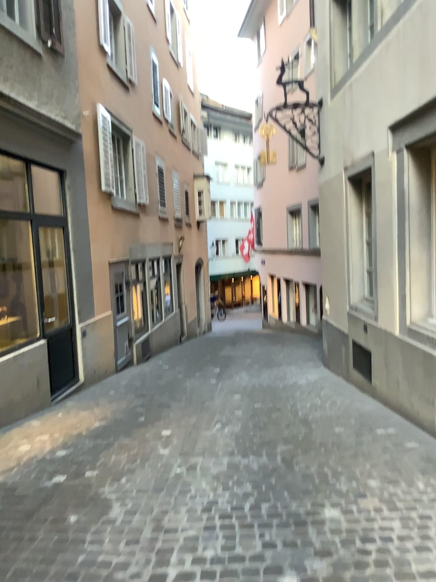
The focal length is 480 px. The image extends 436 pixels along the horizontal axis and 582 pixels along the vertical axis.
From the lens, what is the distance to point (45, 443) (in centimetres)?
422

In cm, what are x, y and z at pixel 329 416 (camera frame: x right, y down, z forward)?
(105, 122, 450)

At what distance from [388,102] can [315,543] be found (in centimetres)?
396

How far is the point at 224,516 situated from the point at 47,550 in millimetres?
995

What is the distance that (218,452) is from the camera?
3898 millimetres

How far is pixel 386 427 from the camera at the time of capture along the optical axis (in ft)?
13.4

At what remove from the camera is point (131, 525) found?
9.26 feet

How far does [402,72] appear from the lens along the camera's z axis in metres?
4.39

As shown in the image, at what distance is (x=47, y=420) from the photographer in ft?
15.4

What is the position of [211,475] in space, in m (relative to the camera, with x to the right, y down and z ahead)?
(-0.04, 1.37, 3.46)

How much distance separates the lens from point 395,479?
3.22 meters

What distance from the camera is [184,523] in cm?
281

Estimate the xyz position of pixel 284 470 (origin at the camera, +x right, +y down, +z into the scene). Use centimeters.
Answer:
(48, 134, 348)

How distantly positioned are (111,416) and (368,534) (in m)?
2.91

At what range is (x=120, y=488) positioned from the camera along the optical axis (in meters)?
3.33
